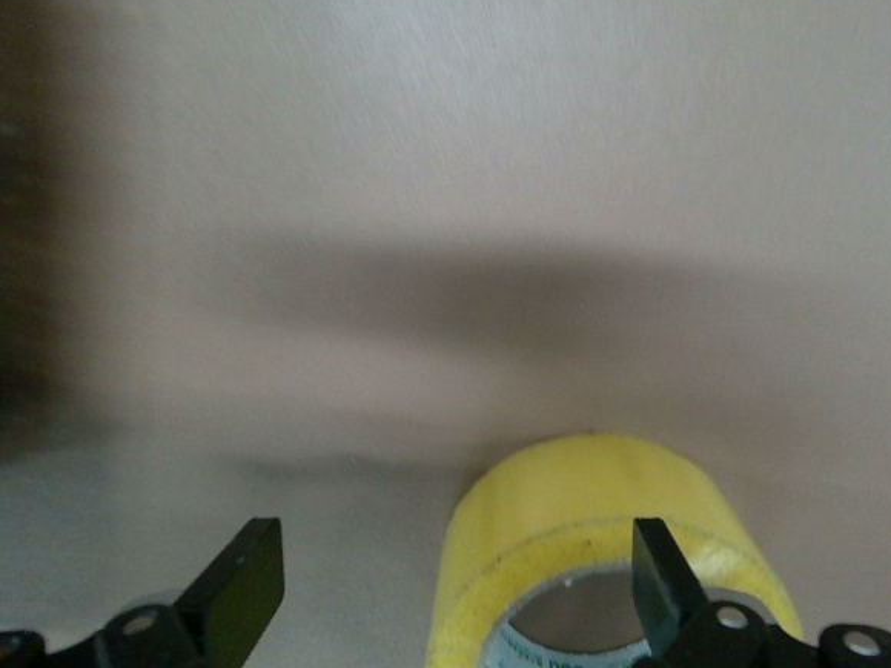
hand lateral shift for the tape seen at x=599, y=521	37mm to the right
